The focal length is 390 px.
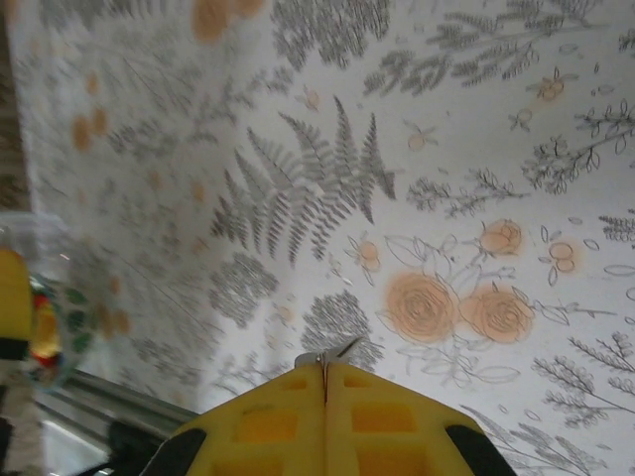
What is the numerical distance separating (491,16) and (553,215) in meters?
0.098

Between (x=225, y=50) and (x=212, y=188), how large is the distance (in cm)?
10.1

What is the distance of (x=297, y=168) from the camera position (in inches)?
9.93

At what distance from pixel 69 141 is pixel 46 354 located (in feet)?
0.748

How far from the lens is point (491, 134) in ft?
0.610

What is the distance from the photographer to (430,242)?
0.209m

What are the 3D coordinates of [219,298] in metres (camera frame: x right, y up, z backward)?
(-0.080, -0.049, -0.308)

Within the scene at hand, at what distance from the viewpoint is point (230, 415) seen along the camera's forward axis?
2.70 inches

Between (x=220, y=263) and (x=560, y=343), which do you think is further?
(x=220, y=263)

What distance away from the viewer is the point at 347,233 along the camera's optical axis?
0.236 meters

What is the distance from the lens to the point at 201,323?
32.4cm

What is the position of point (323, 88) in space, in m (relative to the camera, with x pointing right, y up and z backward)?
(0.002, 0.090, -0.234)

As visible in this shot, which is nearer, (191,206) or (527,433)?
(527,433)

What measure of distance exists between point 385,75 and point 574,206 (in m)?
0.116

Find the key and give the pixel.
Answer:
(333, 351)

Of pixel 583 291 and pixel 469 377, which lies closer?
pixel 583 291

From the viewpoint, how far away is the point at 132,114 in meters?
0.348

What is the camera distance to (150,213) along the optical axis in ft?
1.143
